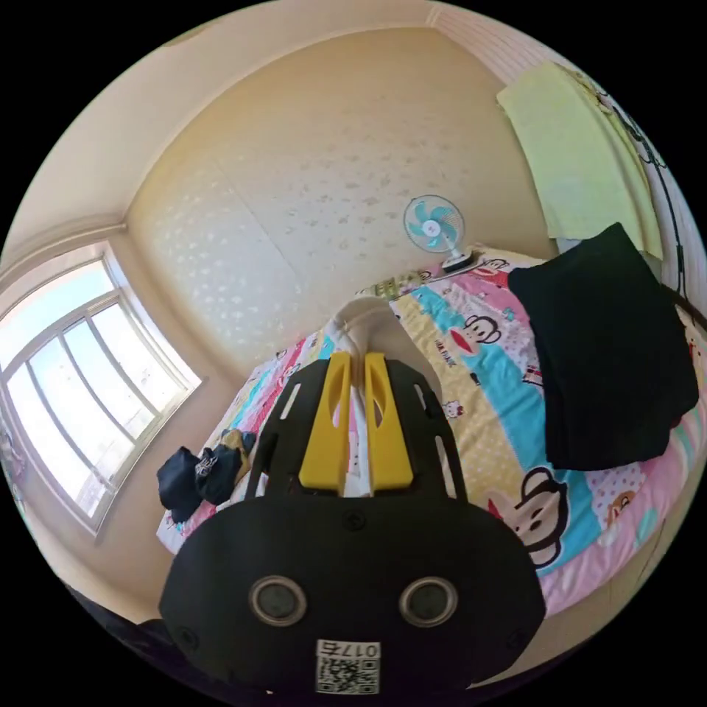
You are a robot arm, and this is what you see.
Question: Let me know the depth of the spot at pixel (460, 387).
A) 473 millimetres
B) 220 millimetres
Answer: A

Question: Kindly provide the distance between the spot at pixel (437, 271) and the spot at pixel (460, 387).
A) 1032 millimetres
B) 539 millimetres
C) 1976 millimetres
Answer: A

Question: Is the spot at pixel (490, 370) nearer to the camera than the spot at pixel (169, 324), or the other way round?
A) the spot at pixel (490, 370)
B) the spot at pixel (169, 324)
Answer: A

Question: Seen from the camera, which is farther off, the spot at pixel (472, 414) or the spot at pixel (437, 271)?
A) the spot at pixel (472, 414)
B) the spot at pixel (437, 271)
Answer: B

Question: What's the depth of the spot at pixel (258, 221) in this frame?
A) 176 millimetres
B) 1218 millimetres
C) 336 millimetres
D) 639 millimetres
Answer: B

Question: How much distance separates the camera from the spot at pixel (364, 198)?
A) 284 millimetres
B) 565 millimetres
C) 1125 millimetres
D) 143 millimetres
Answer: C

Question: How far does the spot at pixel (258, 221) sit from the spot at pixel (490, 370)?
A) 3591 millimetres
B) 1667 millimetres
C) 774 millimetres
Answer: B

